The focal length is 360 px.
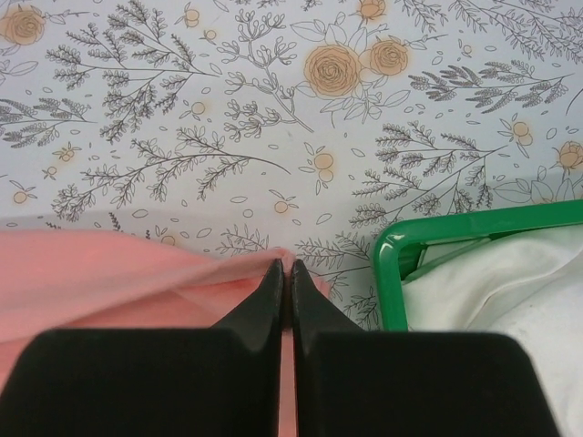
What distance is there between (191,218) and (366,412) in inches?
8.72

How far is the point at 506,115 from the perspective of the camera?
246mm

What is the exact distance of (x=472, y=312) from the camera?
190 mm

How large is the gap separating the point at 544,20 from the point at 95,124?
0.324 m

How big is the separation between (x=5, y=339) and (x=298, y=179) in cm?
21.1

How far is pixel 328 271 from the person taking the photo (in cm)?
23.5

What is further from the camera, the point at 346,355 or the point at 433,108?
the point at 433,108

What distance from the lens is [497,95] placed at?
0.811 feet

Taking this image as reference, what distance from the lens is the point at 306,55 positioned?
0.249m

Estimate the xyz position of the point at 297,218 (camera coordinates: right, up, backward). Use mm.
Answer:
(4, 3, -238)

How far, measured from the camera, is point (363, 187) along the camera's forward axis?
0.789 ft

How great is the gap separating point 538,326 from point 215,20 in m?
0.270

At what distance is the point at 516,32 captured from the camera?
9.90 inches

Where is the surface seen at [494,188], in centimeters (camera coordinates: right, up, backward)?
(13.7, 2.3, -24.1)

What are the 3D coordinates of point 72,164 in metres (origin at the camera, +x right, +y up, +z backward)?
(-0.149, 0.040, -0.241)

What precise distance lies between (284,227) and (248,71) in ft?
0.367

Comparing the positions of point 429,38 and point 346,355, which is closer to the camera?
point 346,355

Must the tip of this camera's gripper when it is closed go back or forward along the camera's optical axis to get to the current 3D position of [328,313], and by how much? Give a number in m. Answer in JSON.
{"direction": "back", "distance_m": 0.059}

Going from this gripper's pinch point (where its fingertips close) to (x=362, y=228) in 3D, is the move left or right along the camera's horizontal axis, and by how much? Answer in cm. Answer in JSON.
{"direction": "right", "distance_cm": 4.8}

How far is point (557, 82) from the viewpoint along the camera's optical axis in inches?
9.76

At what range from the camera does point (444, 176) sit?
24.1 cm

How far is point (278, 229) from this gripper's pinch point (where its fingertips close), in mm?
90

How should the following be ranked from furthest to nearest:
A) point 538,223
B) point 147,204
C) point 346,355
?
point 147,204 > point 538,223 > point 346,355

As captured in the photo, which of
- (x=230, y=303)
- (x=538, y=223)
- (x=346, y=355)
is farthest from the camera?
(x=230, y=303)

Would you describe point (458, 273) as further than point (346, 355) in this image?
Yes

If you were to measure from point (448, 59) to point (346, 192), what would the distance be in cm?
12.0

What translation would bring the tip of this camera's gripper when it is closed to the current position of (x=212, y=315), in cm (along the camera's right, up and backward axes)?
(-4.7, -3.8, -7.1)
